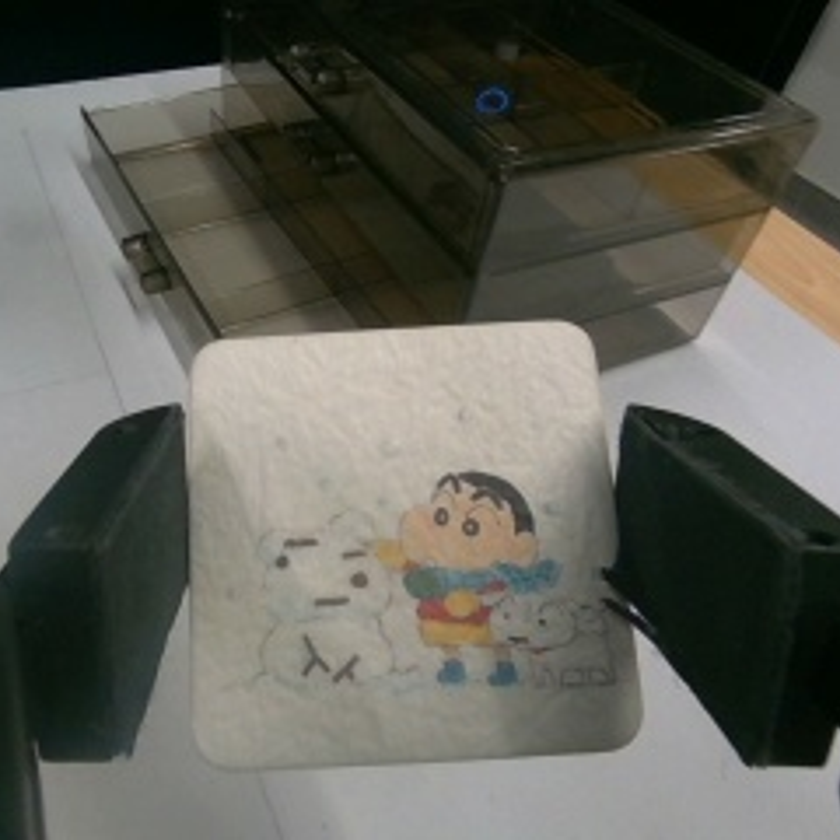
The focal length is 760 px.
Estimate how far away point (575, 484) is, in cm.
8.6
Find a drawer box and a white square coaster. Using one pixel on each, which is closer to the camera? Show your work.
Drawer box: pixel (446, 162), depth: about 22.7 cm
White square coaster: pixel (411, 638), depth: about 8.2 cm
Comparison: 8.2 < 22.7
Answer: white square coaster
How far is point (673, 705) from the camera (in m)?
0.21
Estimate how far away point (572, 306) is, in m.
0.26
